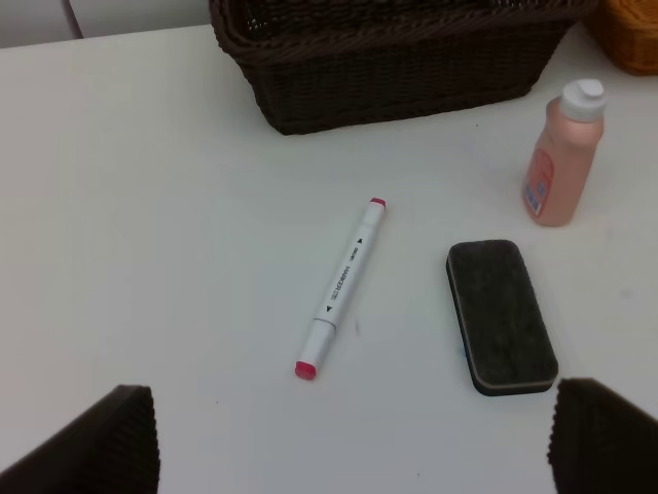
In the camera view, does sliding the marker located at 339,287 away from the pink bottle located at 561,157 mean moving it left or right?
Left.
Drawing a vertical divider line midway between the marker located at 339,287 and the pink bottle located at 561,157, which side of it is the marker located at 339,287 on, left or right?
Left.
